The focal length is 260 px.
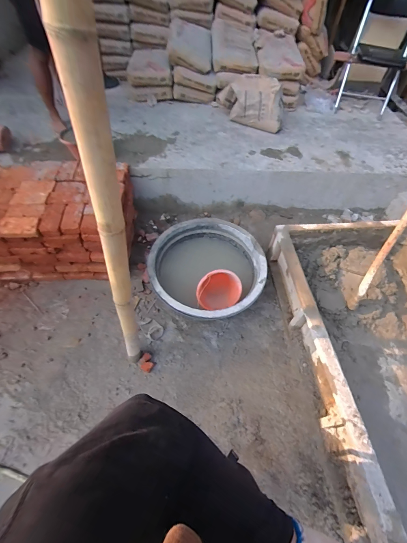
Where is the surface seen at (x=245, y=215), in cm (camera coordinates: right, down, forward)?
(37.2, -49.3, 226.0)

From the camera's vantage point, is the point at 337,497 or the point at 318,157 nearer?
the point at 337,497

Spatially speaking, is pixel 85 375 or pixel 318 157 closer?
pixel 85 375

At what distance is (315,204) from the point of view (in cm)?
221.8

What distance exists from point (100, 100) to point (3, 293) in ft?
6.096

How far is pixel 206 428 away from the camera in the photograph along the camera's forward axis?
1319 mm

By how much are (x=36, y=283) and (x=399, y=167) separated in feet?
9.432

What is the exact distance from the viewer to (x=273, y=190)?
2.145 m

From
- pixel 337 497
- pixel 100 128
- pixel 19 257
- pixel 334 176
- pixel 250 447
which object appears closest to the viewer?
pixel 100 128

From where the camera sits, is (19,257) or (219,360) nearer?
(219,360)

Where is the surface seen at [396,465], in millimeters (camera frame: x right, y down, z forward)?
(975, 977, 1309)

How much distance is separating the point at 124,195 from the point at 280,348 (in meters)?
1.438

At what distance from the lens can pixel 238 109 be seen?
231.3 cm

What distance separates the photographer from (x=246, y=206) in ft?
7.304

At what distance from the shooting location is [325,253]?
1.782 metres

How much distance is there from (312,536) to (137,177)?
83.17 inches

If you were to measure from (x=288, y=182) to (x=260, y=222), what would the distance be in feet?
1.301

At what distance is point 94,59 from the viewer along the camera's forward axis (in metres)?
0.406

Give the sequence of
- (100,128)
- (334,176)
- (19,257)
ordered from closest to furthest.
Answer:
1. (100,128)
2. (19,257)
3. (334,176)

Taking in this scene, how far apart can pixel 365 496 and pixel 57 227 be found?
1978 mm

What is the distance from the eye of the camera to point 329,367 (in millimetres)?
1126

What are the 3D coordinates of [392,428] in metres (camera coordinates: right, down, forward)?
(0.980, 0.810, 1.341)

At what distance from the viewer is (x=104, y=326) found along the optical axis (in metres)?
1.652
